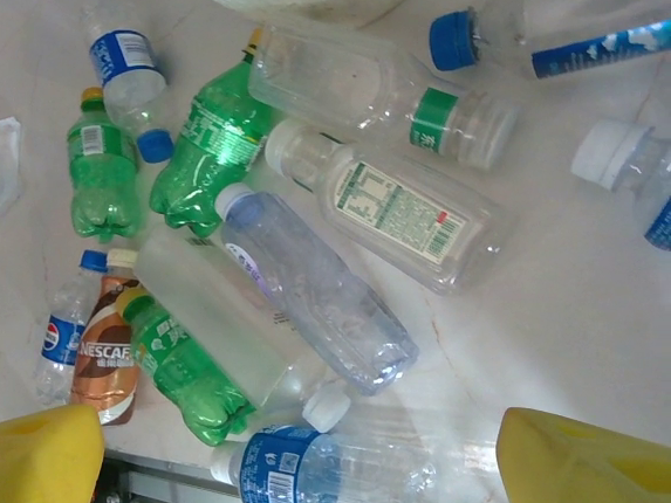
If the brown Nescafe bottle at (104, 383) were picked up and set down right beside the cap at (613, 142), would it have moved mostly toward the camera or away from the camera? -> Toward the camera.
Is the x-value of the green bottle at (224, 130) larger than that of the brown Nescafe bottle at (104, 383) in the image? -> Yes.
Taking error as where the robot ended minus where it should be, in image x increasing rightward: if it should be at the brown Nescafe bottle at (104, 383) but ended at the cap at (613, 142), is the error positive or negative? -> Positive.
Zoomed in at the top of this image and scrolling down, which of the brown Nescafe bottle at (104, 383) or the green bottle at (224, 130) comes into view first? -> The green bottle.
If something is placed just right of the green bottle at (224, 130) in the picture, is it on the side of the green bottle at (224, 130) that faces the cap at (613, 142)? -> Yes.
